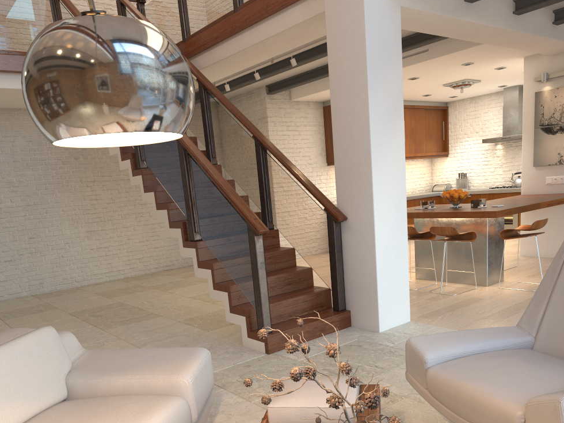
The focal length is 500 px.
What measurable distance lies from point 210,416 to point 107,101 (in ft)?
8.36

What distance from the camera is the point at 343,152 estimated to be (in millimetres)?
4592

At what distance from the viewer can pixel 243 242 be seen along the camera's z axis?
14.0 feet

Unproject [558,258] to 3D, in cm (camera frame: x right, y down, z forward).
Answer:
(146, 25, 264)

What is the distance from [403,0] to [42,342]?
12.8ft

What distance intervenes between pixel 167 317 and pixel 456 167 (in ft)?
26.6

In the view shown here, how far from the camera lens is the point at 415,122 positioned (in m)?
10.9

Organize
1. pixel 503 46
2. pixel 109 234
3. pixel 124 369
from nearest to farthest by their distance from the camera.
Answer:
pixel 124 369 < pixel 503 46 < pixel 109 234

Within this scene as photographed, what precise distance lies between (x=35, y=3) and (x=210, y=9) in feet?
7.78

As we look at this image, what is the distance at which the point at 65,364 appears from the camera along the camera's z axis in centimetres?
259

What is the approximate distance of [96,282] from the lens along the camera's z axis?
8625 millimetres

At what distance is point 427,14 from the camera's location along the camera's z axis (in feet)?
16.0

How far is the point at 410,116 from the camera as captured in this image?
35.5 feet

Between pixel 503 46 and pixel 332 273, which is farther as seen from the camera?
pixel 503 46

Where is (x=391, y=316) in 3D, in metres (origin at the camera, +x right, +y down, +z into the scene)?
(1.00, 0.96, 4.52)

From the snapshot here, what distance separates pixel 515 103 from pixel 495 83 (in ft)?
2.80

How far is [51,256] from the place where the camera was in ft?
26.9

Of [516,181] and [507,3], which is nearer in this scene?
[507,3]

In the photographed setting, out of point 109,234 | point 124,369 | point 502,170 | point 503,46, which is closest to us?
point 124,369

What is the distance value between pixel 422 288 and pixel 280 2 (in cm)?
347

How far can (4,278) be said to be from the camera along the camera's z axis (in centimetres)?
776

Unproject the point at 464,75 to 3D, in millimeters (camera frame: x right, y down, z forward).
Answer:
(2900, -2119, 8482)

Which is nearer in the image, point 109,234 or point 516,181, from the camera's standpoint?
point 109,234
